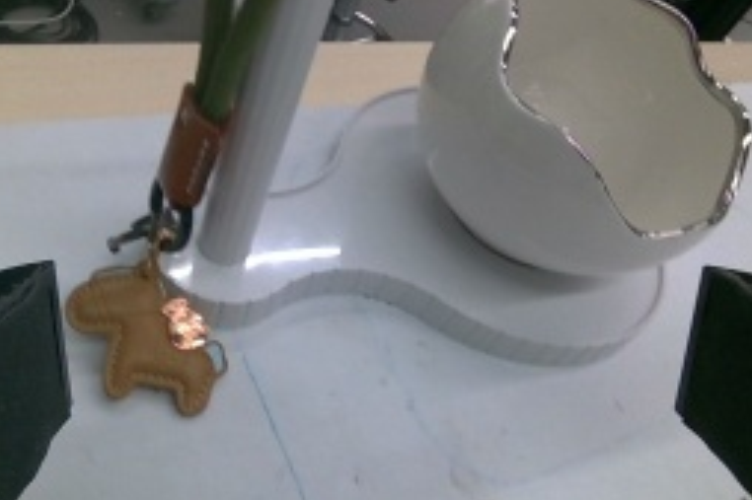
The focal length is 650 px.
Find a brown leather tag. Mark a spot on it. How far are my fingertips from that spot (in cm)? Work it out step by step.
Where the fingertips would meet: pixel (363, 297), depth ~ 11.4 cm
Brown leather tag: pixel (196, 137), depth ~ 18.7 cm
Forward = object depth - fingertip depth = 18.7 - 11.4 = 7.3 cm
Right of the fingertips ~ -4.2 cm
Down from the fingertips ~ -4.2 cm
Distance = sqrt(forward**2 + right**2 + down**2) = sqrt(7.3**2 + (-4.2)**2 + (-4.2)**2) = 9.4 cm
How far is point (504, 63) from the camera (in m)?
0.225
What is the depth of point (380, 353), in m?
0.252
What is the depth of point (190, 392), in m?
0.217
